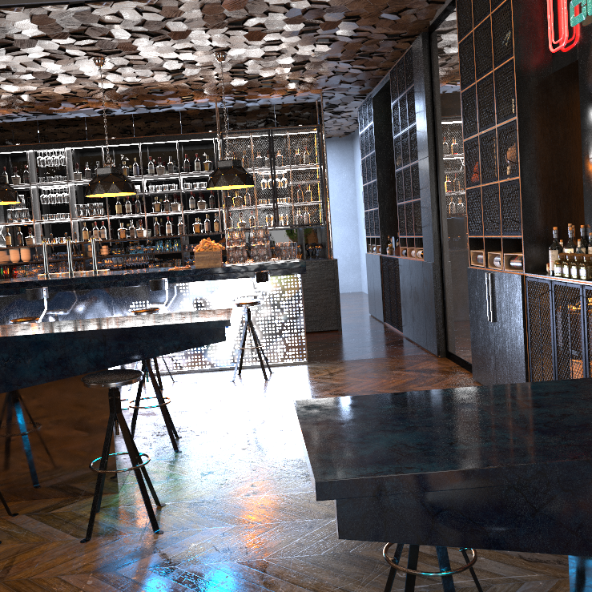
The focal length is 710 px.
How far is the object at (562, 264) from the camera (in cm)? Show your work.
Endpoints: (560, 253), (562, 276)
Physical span ≈ 15.4 cm
Span in pixels = √((562 - 560)² + (276 - 253)²) = 23 px
Depth = focal length · physical span / span in pixels = 710 · 15.4 / 23 = 475.4 cm
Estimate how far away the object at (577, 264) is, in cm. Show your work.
Endpoints: (578, 253), (578, 279)
Physical span ≈ 15.9 cm
Span in pixels = 279 - 253 = 26 px
Depth = focal length · physical span / span in pixels = 710 · 15.9 / 26 = 434.2 cm
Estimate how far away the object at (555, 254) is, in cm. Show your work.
Endpoints: (557, 227), (549, 272)
Physical span ≈ 31.4 cm
Span in pixels = √((557 - 549)² + (272 - 227)²) = 46 px
Depth = focal length · physical span / span in pixels = 710 · 31.4 / 46 = 484.7 cm
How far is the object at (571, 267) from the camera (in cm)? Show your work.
Endpoints: (570, 253), (570, 278)
Physical span ≈ 16.1 cm
Span in pixels = 278 - 253 = 25 px
Depth = focal length · physical span / span in pixels = 710 · 16.1 / 25 = 457.2 cm
